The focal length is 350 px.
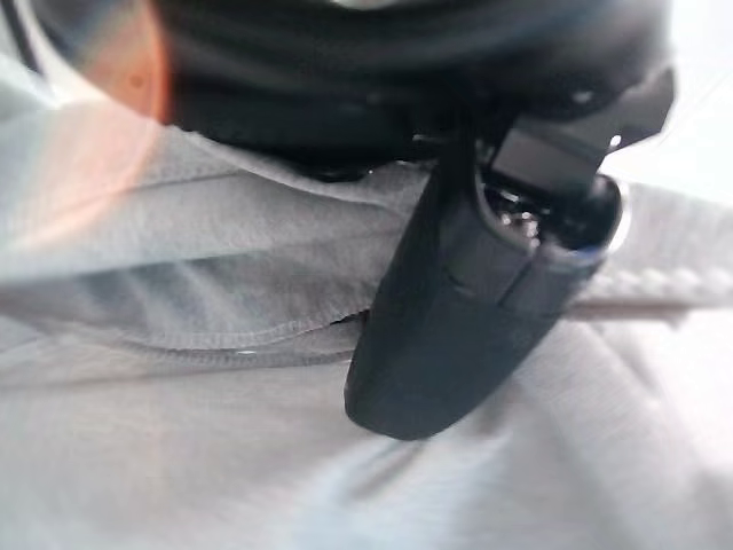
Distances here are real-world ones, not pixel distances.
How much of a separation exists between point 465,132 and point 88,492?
18.6cm

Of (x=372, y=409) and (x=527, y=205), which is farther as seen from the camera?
(x=372, y=409)

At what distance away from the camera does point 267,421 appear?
0.12 m

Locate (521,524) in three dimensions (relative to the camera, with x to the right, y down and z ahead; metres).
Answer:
(0.044, 0.076, 0.112)

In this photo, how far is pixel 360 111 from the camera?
0.216 ft

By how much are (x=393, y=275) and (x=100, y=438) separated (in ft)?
0.40

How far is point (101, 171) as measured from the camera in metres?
0.11

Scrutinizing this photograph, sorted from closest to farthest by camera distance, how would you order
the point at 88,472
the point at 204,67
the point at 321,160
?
the point at 204,67, the point at 321,160, the point at 88,472

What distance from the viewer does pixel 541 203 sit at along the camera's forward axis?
0.06 meters

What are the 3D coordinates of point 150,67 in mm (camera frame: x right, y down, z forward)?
(-44, -42, 66)

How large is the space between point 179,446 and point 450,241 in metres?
0.12

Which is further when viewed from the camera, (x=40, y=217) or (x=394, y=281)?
(x=40, y=217)

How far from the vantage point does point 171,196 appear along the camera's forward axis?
10.5cm

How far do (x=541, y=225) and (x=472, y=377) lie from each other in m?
0.04

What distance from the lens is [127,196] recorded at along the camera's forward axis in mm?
106

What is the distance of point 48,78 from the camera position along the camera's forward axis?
0.348 ft

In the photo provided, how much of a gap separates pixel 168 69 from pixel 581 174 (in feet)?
0.25

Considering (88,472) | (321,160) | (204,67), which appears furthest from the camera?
(88,472)

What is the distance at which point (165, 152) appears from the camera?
10.3 centimetres

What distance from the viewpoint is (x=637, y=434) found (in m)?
0.12

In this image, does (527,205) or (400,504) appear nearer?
(527,205)

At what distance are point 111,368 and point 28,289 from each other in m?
0.04

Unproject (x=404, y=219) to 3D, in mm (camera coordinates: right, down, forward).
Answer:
(6, -19, 94)
